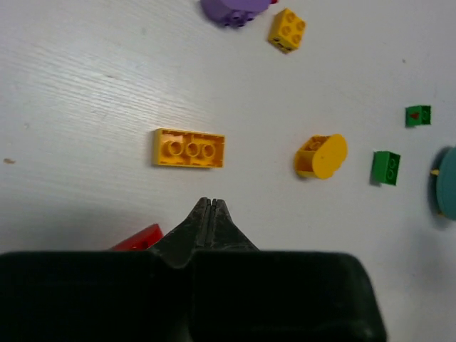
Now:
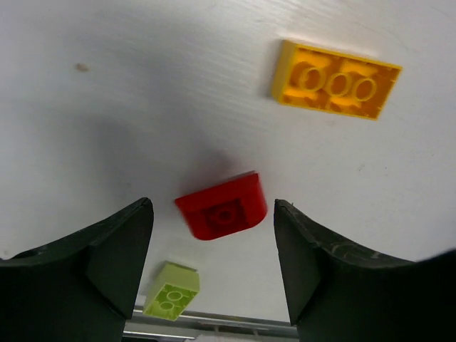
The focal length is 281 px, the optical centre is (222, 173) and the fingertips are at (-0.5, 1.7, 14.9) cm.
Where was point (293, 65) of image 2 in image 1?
[162, 142]
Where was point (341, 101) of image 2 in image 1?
[198, 160]
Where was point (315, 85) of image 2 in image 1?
[179, 151]
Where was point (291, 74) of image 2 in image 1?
[163, 147]
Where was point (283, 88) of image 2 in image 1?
[159, 155]
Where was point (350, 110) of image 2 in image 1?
[205, 164]
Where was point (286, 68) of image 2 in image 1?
[158, 143]
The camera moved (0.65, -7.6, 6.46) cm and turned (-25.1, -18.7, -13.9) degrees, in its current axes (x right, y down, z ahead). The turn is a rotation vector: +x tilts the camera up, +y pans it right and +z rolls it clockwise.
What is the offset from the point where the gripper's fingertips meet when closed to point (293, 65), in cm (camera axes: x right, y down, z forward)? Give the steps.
In image 1: (162, 142)
Lens distortion: small
With the camera's turn undone = (162, 142) rotated by (25.1, 18.7, 13.9) degrees = (281, -2)
Parallax in y = -2 - 65 = -67 px
Pixels from centre = -2 - 173 = -175 px
Depth = (focal length · move down - pixels from centre · move ahead) / parallax = (281 · (-7.6) - (-175) · 6.46) / (-67) = (-2135.6 - (-1130.5)) / (-67) = -1005.1 / (-67) = 15.0 cm
Right of the camera = (x - centre x) · depth / focal length = (293 - 222) · 15.0 / 281 = 3.8 cm
Down from the camera = (y - centre y) · depth / focal length = (65 - 173) · 15.0 / 281 = -5.8 cm
Offset = (right, down, depth) - fingertips = (3.8, -5.8, 15.0) - (-0.5, 1.7, 14.9) = (4.3, -7.5, 0.1) cm
Between the fingers? no
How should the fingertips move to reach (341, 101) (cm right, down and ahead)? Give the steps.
In image 1: (198, 160)
Lens distortion: small
With the camera's turn undone = (198, 160) rotated by (25.1, 18.7, 13.9) degrees = (316, 29)
Parallax in y = 29 - 101 = -72 px
Pixels from centre = 29 - 173 = -144 px
Depth = (focal length · move down - pixels from centre · move ahead) / parallax = (281 · (-7.6) - (-144) · 6.46) / (-72) = (-2135.6 - (-930.24)) / (-72) = -1205.36 / (-72) = 16.7 cm
Right of the camera = (x - centre x) · depth / focal length = (341 - 222) · 16.7 / 281 = 7.1 cm
Down from the camera = (y - centre y) · depth / focal length = (101 - 173) · 16.7 / 281 = -4.3 cm
Offset = (right, down, depth) - fingertips = (7.1, -4.3, 16.7) - (-0.5, 1.7, 14.9) = (7.6, -6.0, 1.8) cm
Between the fingers? no
